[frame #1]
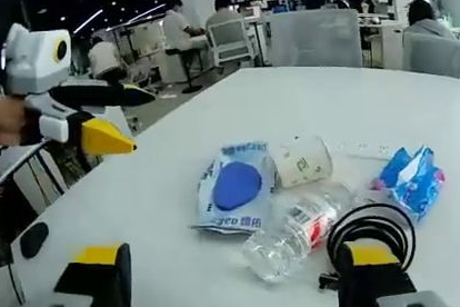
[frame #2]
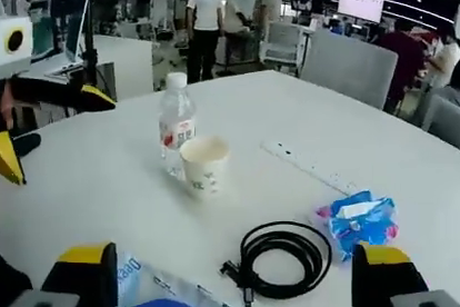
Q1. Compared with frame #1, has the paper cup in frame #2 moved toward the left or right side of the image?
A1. left

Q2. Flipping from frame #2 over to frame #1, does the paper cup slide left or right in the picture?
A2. right

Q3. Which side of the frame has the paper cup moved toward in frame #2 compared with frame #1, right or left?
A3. left

